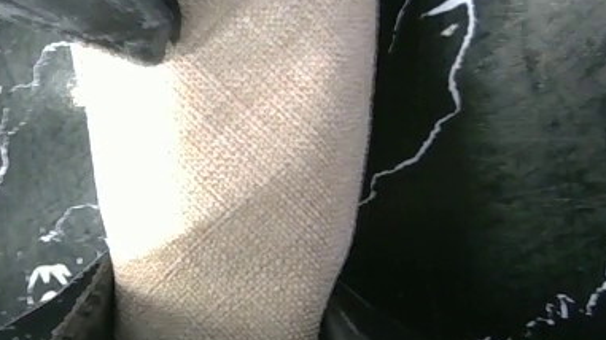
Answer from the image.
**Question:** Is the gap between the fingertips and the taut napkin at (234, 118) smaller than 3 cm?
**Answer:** No.

